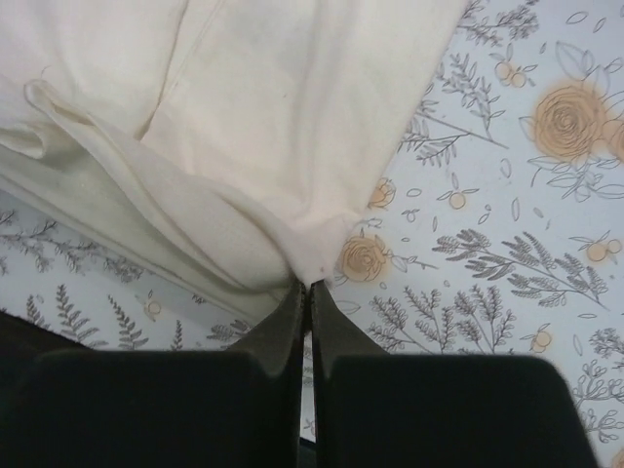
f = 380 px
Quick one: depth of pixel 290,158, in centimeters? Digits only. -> 21.0
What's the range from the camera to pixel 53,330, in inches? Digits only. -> 8.9
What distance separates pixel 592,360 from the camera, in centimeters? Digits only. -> 22.9
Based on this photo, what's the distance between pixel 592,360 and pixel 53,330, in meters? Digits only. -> 0.324
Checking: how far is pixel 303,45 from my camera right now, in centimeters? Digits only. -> 21.1
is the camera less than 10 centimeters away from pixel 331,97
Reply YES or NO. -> NO
